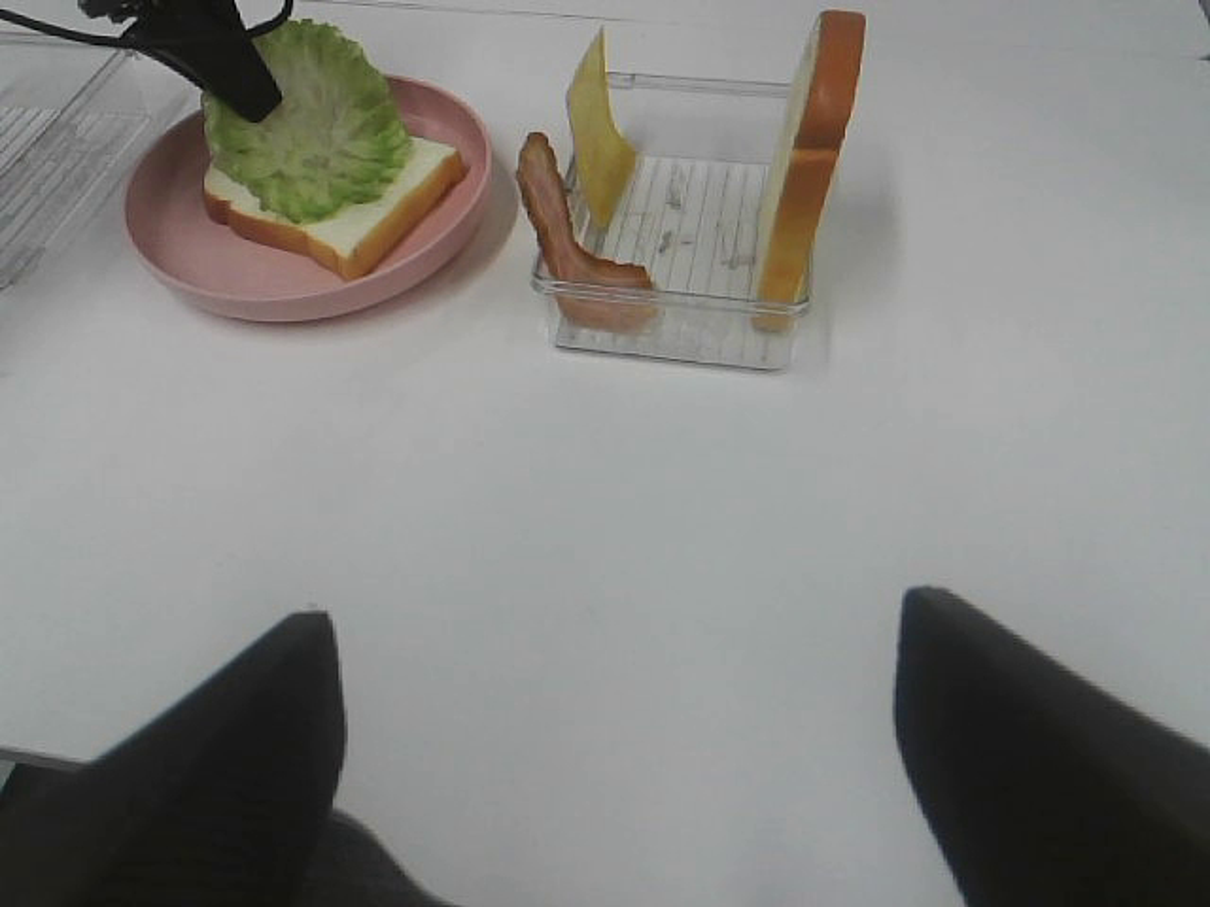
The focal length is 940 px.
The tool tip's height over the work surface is nine inches.
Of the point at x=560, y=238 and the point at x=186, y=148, the point at x=186, y=148 is lower.
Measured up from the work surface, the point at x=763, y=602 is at zero inches.
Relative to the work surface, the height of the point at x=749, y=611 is zero inches.
